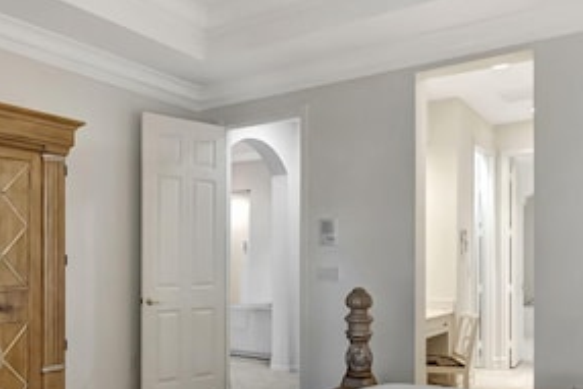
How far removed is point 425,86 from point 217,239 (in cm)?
203

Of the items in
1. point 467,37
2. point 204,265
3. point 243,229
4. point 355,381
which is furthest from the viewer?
point 243,229

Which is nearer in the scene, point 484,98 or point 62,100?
point 62,100

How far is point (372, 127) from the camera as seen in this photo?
430 centimetres

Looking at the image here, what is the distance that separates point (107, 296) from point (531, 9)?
132 inches

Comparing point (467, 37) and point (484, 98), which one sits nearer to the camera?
point (467, 37)

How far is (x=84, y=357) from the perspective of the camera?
4002mm

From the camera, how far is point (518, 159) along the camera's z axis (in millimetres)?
7383

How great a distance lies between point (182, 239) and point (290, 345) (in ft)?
7.37

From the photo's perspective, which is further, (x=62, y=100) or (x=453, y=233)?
(x=453, y=233)

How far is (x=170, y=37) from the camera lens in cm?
409

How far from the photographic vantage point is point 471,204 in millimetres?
5784

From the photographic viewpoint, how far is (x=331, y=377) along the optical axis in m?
4.22

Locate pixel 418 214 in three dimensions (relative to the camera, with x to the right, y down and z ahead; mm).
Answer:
(857, 158, 4060)

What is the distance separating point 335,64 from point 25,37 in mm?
2117

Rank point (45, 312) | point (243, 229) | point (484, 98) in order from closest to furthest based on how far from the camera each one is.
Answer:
point (45, 312) → point (484, 98) → point (243, 229)

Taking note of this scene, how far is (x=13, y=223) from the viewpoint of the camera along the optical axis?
304 centimetres

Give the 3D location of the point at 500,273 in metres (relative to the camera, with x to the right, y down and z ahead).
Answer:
(2.24, 0.89, 6.44)

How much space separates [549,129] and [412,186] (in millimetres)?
908

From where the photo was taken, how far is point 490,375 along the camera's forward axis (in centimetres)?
579

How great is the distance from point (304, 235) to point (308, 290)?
421mm

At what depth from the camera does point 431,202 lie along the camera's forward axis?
5.70 meters

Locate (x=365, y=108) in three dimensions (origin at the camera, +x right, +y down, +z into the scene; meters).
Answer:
(0.52, -0.60, 4.34)
